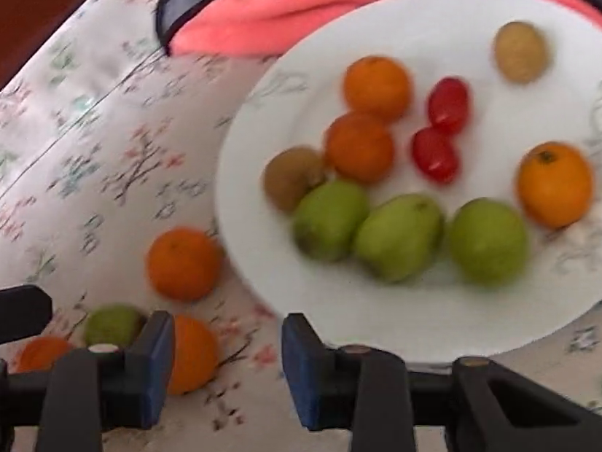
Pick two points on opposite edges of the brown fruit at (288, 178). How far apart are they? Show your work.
Actual span ≈ 2.9 cm
Endpoints: (268, 198), (318, 151)
Span in pixels = √((318 − 268)² + (198 − 151)²) = 69 px
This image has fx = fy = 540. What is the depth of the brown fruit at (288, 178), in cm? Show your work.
Distance = focal length × actual span ÷ span in pixels = 540 × 2.9 ÷ 69 = 22.7 cm
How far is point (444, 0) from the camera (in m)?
0.263
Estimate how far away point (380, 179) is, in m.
0.219
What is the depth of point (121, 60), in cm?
40.5
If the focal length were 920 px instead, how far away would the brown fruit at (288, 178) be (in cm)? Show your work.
Distance = focal length × actual span ÷ span in pixels = 920 × 2.9 ÷ 69 = 38.7 cm
